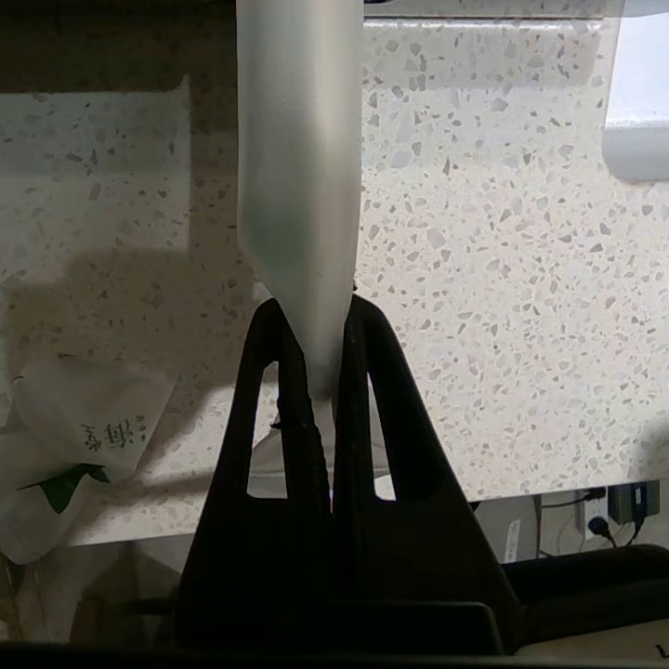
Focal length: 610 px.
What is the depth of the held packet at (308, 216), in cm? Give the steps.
Actual span ≈ 2.4 cm
Edges: (237, 216), (360, 216)
Apparent span = 360 - 237 = 123 px
Depth = focal length × actual span / apparent span = 610 × 2.4 / 123 = 11.9 cm
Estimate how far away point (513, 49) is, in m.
0.193
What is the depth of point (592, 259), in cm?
22.1
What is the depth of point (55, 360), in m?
0.198
